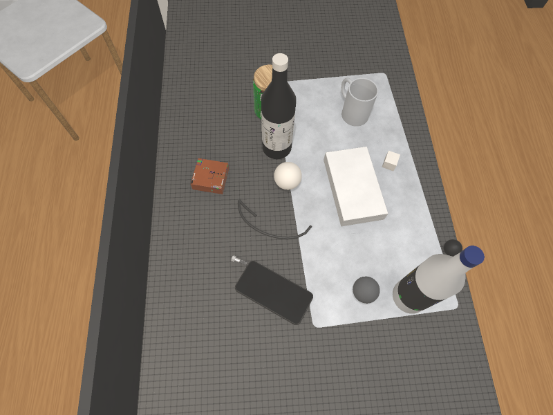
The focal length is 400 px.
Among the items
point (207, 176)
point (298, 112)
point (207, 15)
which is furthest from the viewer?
point (207, 15)

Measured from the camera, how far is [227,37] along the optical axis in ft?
3.879

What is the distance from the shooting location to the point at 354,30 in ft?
3.952

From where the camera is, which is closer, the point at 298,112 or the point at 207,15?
the point at 298,112

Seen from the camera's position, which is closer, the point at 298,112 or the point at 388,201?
the point at 388,201

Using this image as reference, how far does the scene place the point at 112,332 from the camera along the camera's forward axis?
79.3 cm

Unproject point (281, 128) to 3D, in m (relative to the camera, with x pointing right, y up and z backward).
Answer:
(0.012, 0.177, -0.894)

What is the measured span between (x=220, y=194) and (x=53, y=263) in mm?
1216

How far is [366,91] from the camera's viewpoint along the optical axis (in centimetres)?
103.2

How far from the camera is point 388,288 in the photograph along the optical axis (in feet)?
2.901

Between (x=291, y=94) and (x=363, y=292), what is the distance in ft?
1.435

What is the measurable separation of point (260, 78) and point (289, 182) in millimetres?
259

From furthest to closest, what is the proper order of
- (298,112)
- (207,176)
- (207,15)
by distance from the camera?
(207,15), (298,112), (207,176)

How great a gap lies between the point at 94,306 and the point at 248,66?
751 mm

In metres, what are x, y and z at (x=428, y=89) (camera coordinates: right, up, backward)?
(0.848, 0.658, -2.232)

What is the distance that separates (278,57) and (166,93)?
454mm

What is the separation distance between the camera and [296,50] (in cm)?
116.7

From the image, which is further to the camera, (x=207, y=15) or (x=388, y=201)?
(x=207, y=15)

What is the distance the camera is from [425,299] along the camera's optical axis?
74.3cm

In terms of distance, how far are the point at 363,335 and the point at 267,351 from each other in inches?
8.11

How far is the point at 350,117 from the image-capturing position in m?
1.036

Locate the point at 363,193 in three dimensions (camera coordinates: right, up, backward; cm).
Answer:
(20.4, 3.3, -93.8)

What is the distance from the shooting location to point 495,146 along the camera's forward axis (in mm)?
2085
